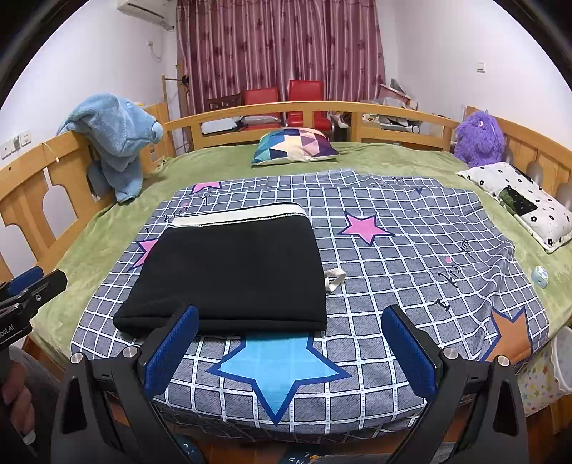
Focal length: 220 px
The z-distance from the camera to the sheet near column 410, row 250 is 405 mm.
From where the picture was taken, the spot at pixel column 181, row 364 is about 239 mm away.
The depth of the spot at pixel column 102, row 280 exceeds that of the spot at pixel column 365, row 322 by 82 mm.
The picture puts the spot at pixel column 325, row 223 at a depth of 496 mm.
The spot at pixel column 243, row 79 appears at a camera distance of 1891 mm.
